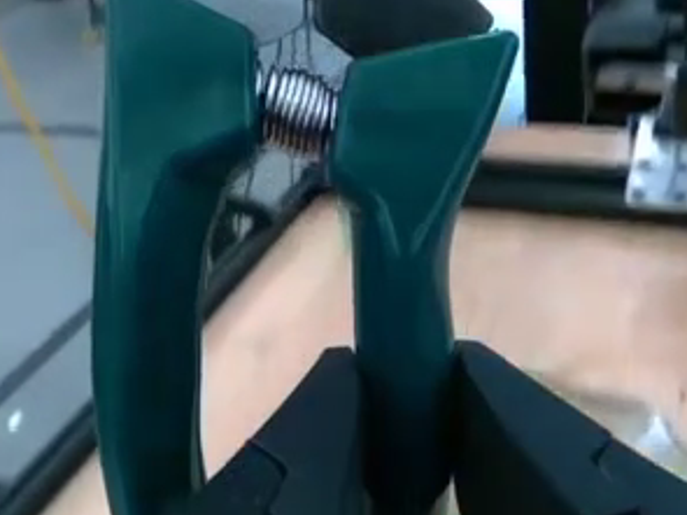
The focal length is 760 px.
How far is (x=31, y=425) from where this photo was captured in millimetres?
1813

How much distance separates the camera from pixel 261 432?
78 millimetres

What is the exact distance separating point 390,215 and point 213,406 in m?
0.44

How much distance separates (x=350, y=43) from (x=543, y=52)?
3.020 feet

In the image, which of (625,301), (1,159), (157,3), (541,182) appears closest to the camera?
(157,3)

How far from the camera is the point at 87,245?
254.2 cm

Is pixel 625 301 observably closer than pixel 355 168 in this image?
No

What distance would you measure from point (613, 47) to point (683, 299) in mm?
265

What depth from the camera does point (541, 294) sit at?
57.3cm

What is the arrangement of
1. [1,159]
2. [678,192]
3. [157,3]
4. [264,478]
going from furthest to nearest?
[1,159]
[678,192]
[157,3]
[264,478]

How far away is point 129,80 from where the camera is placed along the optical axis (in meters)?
0.09

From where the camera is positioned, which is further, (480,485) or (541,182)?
(541,182)

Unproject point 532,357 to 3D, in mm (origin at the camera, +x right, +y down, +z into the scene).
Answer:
(127, 67, 514)

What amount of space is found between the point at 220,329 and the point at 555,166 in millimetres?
346

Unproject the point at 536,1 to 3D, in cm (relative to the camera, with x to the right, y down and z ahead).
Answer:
(23.6, -31.4, 92.1)

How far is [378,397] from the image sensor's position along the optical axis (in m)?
0.10

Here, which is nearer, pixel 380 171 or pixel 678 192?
pixel 380 171

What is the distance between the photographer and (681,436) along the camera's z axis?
0.44 meters

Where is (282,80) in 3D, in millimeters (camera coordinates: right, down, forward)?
(-8, -23, 96)

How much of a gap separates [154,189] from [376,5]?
36 millimetres

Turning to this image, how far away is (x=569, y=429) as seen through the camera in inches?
3.05

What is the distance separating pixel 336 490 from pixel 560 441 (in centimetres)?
2.4

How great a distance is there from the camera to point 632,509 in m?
0.06
